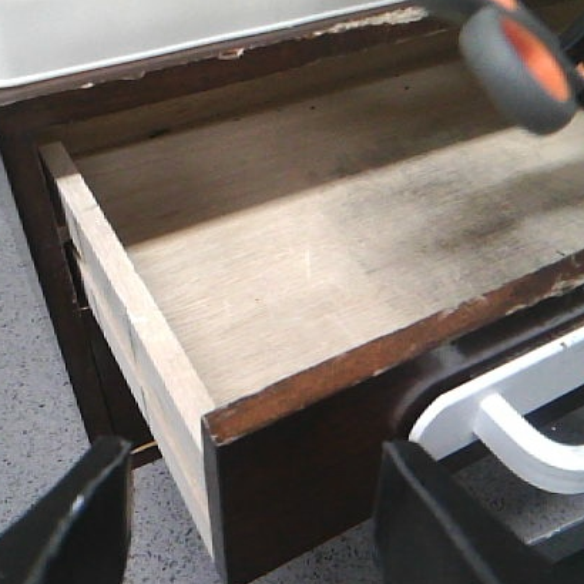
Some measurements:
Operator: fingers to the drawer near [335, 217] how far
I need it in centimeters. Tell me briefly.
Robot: From the fingertips, the distance to the drawer near [335, 217] comes to 21.8 centimeters.
